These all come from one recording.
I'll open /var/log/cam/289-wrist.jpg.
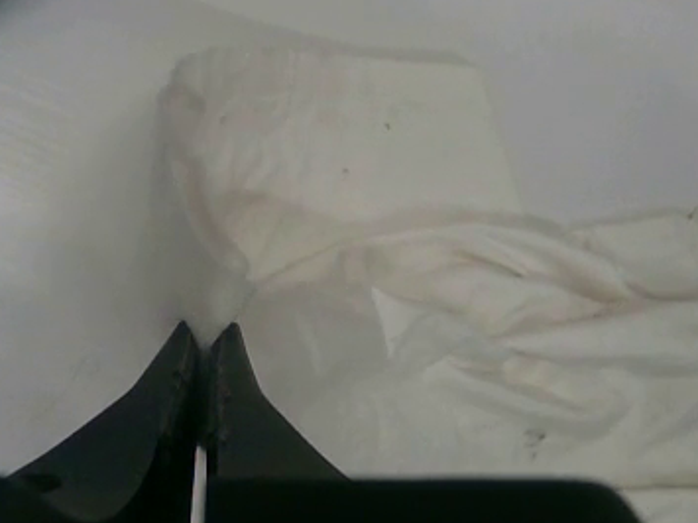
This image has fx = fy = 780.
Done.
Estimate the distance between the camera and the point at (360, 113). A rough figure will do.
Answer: 434 mm
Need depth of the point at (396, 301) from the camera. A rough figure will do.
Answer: 430 mm
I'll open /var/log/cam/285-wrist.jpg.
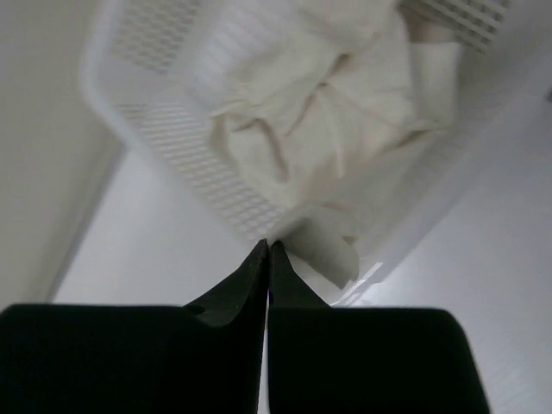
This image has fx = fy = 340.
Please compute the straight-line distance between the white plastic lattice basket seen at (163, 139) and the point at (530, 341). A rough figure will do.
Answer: 377 mm
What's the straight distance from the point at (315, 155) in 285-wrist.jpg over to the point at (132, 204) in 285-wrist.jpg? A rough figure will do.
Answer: 319 mm
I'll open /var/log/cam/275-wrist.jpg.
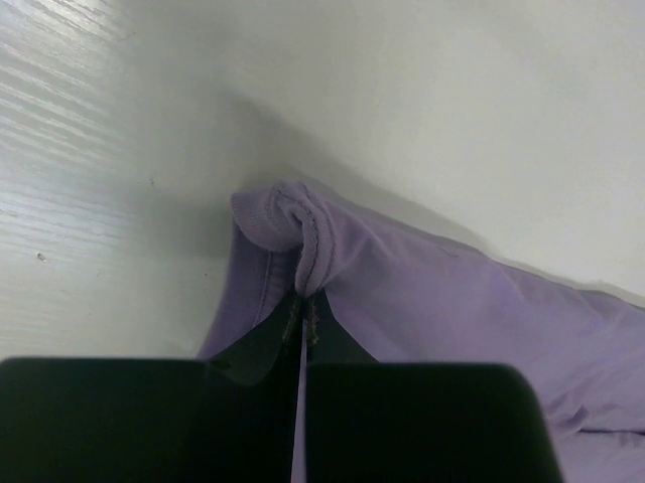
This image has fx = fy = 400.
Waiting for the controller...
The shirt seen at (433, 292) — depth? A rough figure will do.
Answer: 182 mm
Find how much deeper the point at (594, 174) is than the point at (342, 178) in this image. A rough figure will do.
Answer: 44 mm
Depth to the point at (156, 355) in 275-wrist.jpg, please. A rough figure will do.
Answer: 160 mm
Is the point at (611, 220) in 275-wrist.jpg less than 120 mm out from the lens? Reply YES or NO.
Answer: NO
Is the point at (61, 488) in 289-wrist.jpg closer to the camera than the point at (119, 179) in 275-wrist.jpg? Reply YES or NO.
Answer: YES
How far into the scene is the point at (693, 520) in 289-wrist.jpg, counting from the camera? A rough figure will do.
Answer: 536 mm
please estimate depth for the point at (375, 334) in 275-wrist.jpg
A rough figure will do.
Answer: 186 mm
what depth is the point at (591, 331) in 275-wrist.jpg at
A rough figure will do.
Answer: 244 mm
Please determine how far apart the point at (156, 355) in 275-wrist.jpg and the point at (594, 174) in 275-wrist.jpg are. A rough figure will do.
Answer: 219 mm
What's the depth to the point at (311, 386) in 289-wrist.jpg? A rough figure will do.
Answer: 410 mm
